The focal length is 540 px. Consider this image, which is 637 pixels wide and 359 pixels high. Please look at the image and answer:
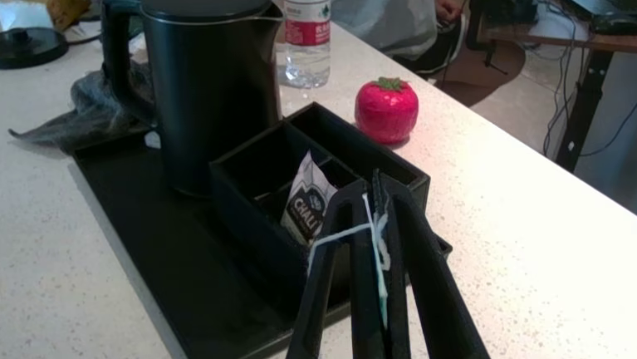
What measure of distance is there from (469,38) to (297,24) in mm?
726

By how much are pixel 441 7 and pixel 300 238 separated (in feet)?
3.796

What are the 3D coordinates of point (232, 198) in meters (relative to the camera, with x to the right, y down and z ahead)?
(-0.074, 0.017, 0.468)

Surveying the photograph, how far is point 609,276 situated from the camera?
1.506ft

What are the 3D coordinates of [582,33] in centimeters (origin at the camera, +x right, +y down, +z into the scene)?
(55.0, -30.3, 112.2)

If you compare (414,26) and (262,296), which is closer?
(262,296)

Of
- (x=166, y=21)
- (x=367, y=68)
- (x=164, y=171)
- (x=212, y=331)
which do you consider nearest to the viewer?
(x=212, y=331)

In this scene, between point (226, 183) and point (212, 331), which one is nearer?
point (212, 331)

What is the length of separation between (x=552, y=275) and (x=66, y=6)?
0.892m

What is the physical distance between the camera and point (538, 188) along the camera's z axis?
22.40 inches

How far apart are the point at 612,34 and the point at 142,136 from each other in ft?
3.182

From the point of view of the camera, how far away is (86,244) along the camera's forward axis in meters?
0.499

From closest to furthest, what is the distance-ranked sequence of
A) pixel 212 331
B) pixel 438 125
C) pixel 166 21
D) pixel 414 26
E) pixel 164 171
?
pixel 212 331, pixel 166 21, pixel 164 171, pixel 438 125, pixel 414 26

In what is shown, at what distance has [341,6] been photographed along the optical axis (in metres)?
1.248

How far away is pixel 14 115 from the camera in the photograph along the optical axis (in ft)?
2.328

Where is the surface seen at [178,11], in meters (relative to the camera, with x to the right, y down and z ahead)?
(-0.119, -0.142, 0.467)

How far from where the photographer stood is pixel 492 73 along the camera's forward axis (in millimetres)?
1448

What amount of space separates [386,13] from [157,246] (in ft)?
2.960

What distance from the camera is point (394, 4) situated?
1.219 m

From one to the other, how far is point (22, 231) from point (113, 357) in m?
0.197

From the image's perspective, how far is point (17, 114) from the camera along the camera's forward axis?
710 mm

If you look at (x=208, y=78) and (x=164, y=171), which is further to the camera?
(x=164, y=171)

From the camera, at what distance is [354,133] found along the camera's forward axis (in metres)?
0.489
